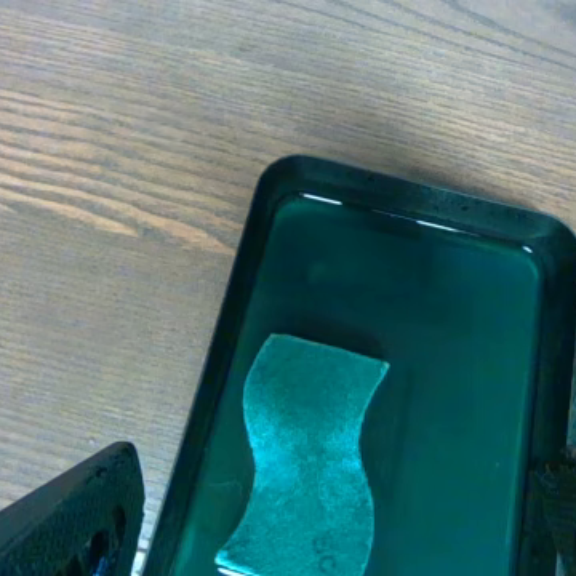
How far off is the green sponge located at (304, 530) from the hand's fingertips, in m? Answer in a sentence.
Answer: Right now, the green sponge located at (304, 530) is 0.173 m from the gripper tips.
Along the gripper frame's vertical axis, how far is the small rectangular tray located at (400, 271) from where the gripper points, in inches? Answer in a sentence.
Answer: The up/down move of the end effector in its own frame that lines it up with the small rectangular tray located at (400, 271) is 2.3 in down.
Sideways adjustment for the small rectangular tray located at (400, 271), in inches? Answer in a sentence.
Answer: The left-right offset of the small rectangular tray located at (400, 271) with respect to the end effector is 1.3 in right.
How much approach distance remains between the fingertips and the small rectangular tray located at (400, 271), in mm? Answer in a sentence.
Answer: Depth-wise, along the approach, the small rectangular tray located at (400, 271) lies in front of the fingers by 222 mm.
